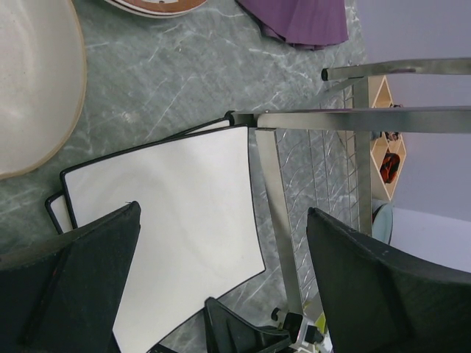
Which way is the cream plate @ (x=43, y=64) from the fingertips, left or right, and how far?
14cm to the left
Is the cream plate @ (x=43, y=64) beyond where the jaws end up after a 7cm advance along their pointing direction? Yes or no?
Yes
